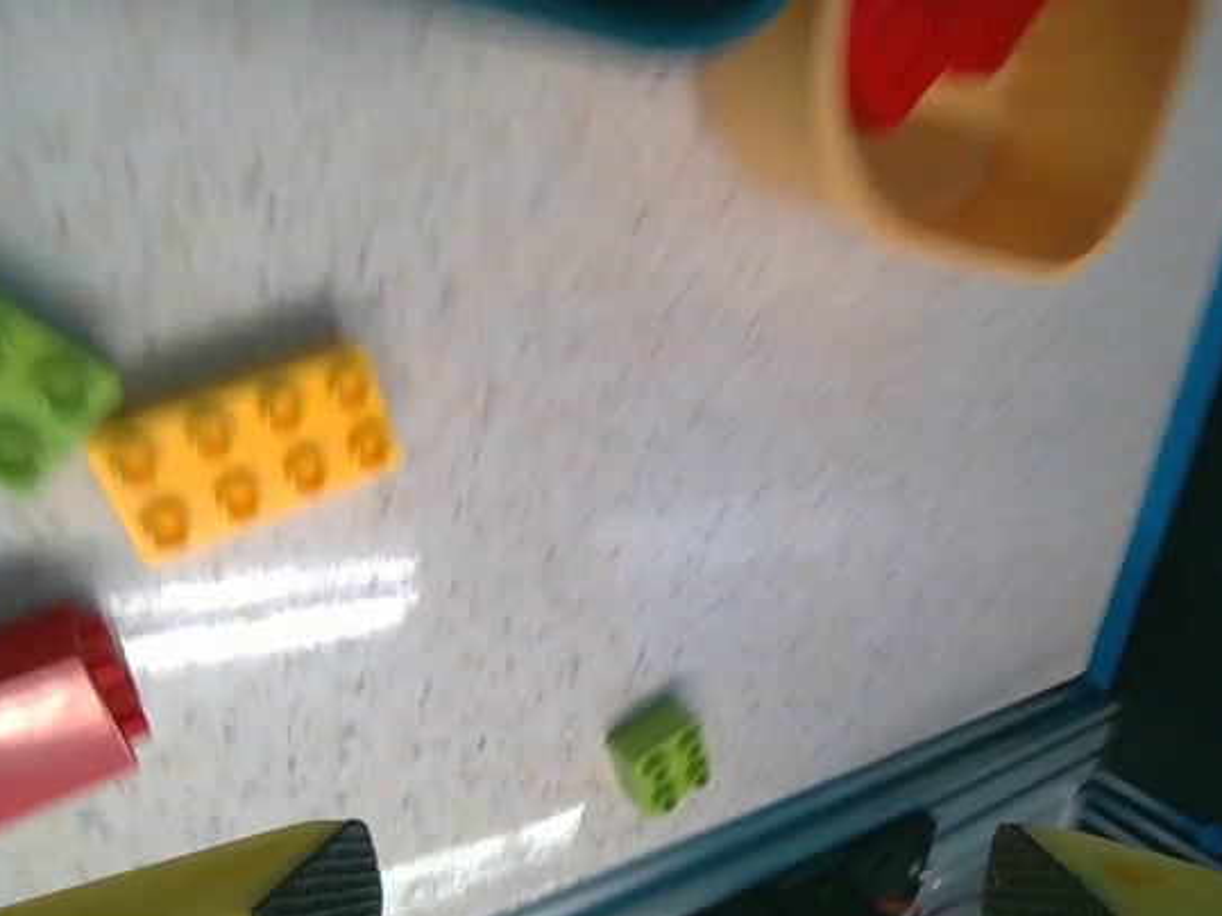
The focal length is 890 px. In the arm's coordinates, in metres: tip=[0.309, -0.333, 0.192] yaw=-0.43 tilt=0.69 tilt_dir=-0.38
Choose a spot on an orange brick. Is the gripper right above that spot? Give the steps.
Orange brick: pixel (241, 445)
Spot straight below the gripper: (260, 470)
Gap right in the image ≈ -0.002 m
Gap up in the image ≈ 0.007 m
Image right, in the arm's axes = (cos(yaw), sin(yaw)) = (cos(-0.43), sin(-0.43)) = (0.909, -0.417)
Image up, in the arm's axes = (-sin(yaw), cos(yaw)) = (0.417, 0.909)
Move = gap right × image right + gap up × image up = -0.002 × (0.909, -0.417) + 0.007 × (0.417, 0.909) = (0.001, 0.007) m
New position = tip + move = (0.309, -0.333) + (0.001, 0.007) = (0.310, -0.326) m
Length of the move = √(0.001² + 0.007²) = 0.007 m
Lined up (within 0.02 m)? 0.007 < 0.02, so yes
